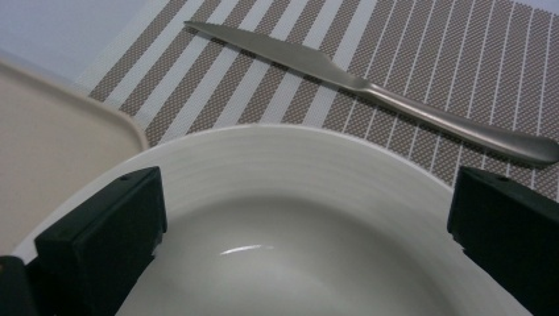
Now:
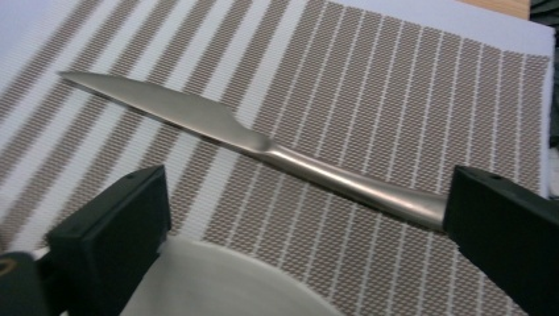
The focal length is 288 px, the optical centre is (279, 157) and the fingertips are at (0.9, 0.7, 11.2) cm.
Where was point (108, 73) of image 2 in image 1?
[223, 23]
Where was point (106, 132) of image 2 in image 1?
[223, 70]
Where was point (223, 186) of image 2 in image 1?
[325, 115]
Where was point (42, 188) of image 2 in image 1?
[175, 109]
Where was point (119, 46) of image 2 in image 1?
[232, 3]
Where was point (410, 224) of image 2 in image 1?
[489, 156]
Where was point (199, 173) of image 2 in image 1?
[304, 104]
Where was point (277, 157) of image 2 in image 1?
[371, 94]
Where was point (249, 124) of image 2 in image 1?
[345, 67]
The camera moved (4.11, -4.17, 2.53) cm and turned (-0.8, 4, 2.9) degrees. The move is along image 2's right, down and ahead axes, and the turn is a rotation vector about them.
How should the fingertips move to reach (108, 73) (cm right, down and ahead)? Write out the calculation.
Same point in image 1: (223, 23)
Lens distortion: small
Without the rotation = (223, 23) rotated by (0.8, -4, -2.9) degrees = (194, 19)
Parallax in x = 194 − 108 = 86 px
Pixels from centre = 194 − 279 = -85 px
Depth = (focal length × move right − pixels from centre × move ahead) ÷ parallax = (288 × 4.11 − (-85) × 2.53) ÷ 86 = (1183.68 − (-215.05)) ÷ 86 = 1398.73 ÷ 86 = 16.3 cm
Right of the camera = (x − centre x) × depth ÷ focal length = (108 − 279) × 16.3 ÷ 288 = -9.7 cm
Down from the camera = (y − centre y) × depth ÷ focal length = (73 − 157) × 16.3 ÷ 288 = -4.8 cm
Offset = (right, down, depth) − fingertips = (-9.7, -4.8, 16.3) − (0.9, 0.7, 11.2) = (-10.6, -5.5, 5.1) cm
Is that point where the fingertips would close? no
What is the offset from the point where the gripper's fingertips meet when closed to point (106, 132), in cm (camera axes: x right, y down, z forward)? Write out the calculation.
Same point in image 1: (223, 70)
Lens distortion: small
Without the rotation = (223, 70) rotated by (0.8, -4, -2.9) degrees = (197, 68)
Parallax in x = 197 − 106 = 91 px
Pixels from centre = 197 − 279 = -82 px
Depth = (focal length × move right − pixels from centre × move ahead) ÷ parallax = (288 × 4.11 − (-82) × 2.53) ÷ 91 = (1183.68 − (-207.46)) ÷ 91 = 1391.14 ÷ 91 = 15.3 cm
Right of the camera = (x − centre x) × depth ÷ focal length = (106 − 279) × 15.3 ÷ 288 = -9.2 cm
Down from the camera = (y − centre y) × depth ÷ focal length = (132 − 157) × 15.3 ÷ 288 = -1.3 cm
Offset = (right, down, depth) − fingertips = (-9.2, -1.3, 15.3) − (0.9, 0.7, 11.2) = (-10.1, -2.0, 4.1) cm
Is that point where the fingertips would close? no
